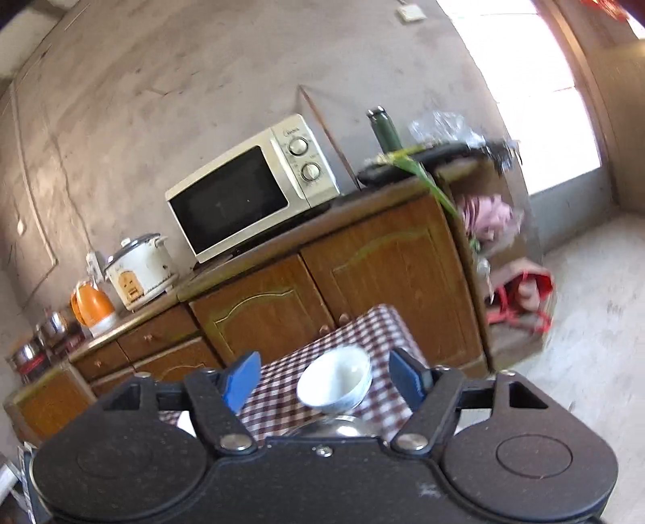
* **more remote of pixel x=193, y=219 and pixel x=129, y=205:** pixel x=129, y=205
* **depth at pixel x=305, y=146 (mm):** 725
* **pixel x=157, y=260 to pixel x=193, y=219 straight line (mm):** 320
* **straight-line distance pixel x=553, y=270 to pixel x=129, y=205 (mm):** 2106
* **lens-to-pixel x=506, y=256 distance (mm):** 1077
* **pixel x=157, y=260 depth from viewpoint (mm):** 1001
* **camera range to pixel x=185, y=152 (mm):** 1124
